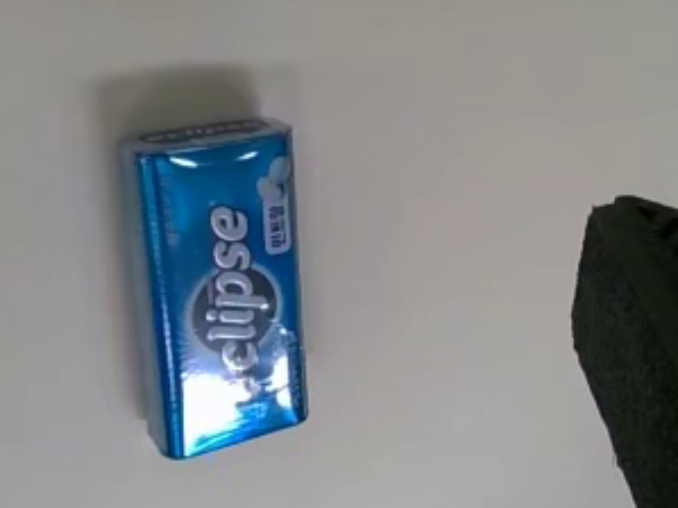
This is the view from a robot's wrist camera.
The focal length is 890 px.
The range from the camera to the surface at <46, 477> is 22.3 cm.
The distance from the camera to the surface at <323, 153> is 23.5 cm.
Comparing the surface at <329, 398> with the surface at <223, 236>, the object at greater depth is the surface at <329, 398>.
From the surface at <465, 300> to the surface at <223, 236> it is 9.6 cm.
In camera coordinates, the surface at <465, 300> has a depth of 27.2 cm.
